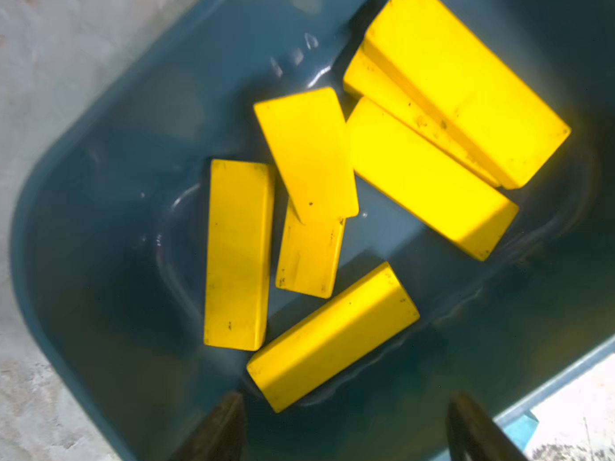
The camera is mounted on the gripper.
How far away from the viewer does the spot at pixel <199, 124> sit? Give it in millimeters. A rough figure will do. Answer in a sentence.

From where the picture was taken, the spot at pixel <199, 124> is about 139 mm away.

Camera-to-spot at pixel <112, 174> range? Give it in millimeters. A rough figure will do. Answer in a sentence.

The camera is separated from the spot at pixel <112, 174> by 131 mm.

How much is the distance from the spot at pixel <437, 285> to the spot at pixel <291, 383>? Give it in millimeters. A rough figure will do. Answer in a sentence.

From the spot at pixel <437, 285> to the spot at pixel <291, 383> it is 92 mm.

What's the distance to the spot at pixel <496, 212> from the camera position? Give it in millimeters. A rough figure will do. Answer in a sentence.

The distance from the camera to the spot at pixel <496, 212> comes out to 132 mm.

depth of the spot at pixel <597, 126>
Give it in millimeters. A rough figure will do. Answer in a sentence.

The spot at pixel <597, 126> has a depth from the camera of 119 mm.

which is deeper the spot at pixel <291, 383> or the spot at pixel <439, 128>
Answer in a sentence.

Comparing the spot at pixel <439, 128> and the spot at pixel <291, 383>, the more distant object is the spot at pixel <291, 383>.

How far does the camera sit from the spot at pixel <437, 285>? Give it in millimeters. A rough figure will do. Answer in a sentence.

The picture puts the spot at pixel <437, 285> at a depth of 153 mm.

